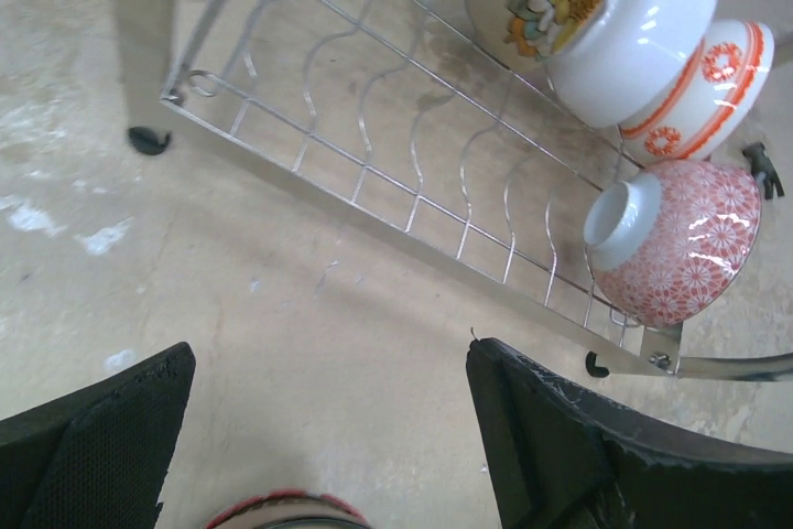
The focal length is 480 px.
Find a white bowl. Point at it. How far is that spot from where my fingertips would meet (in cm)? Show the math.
Where the fingertips would meet: pixel (339, 349), depth ≈ 14.8 cm
White bowl: pixel (682, 126), depth ≈ 31.8 cm
Forward = object depth - fingertip depth = 31.8 - 14.8 = 17.0 cm
Right of the fingertips ≈ 22.4 cm
Down from the fingertips ≈ -12.2 cm
Total distance = sqrt(forward^2 + right^2 + down^2) = sqrt(17.0^2 + 22.4^2 + (-12.2)^2) = 30.7 cm
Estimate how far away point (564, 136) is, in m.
0.414
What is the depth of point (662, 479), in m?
0.062
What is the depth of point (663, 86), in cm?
30.5
